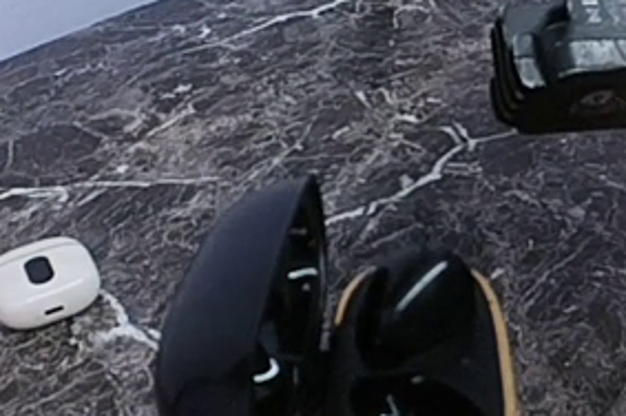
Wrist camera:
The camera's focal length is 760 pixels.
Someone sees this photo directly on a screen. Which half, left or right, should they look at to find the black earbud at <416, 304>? Right
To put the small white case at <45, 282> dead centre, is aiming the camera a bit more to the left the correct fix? Yes
